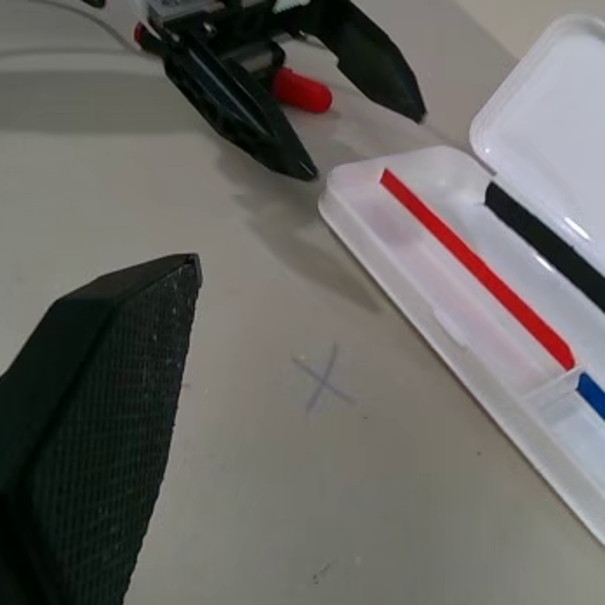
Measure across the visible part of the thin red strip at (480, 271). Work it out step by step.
Actual size ≈ 12.8 cm
Opposite edges: (382, 173), (574, 365)
Size in pixels = √((574 − 382)² + (365 − 173)²) = 272 px
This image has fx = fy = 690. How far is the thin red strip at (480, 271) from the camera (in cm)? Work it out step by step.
Depth = focal length × actual size ÷ size in pixels = 690 × 12.8 ÷ 272 = 32.5 cm
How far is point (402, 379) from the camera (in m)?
0.269
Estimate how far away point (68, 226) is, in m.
0.270
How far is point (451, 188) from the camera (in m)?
0.361
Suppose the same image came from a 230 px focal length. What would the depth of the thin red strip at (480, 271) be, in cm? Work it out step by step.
Depth = focal length × actual size ÷ size in pixels = 230 × 12.8 ÷ 272 = 10.8 cm
